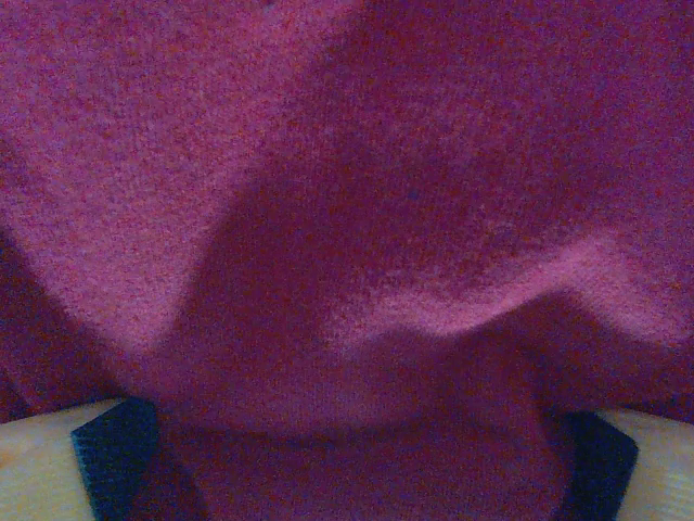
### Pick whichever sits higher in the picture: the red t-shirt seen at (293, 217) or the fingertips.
the red t-shirt seen at (293, 217)

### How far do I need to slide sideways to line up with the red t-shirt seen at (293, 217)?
left by 0.4 inches

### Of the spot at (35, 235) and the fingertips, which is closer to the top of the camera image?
the spot at (35, 235)

